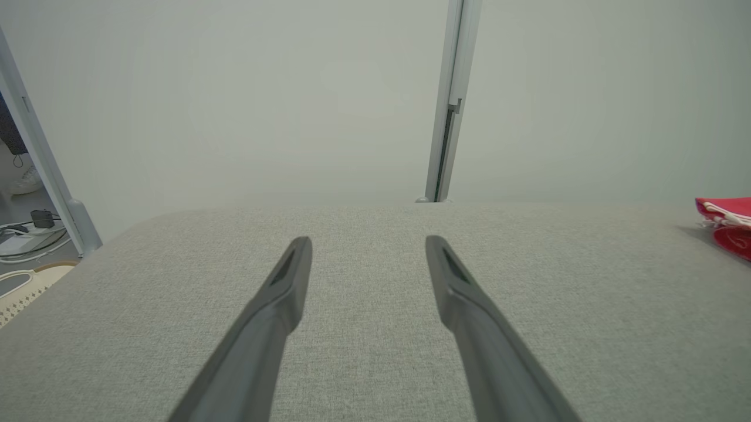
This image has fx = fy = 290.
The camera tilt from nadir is 64 degrees.
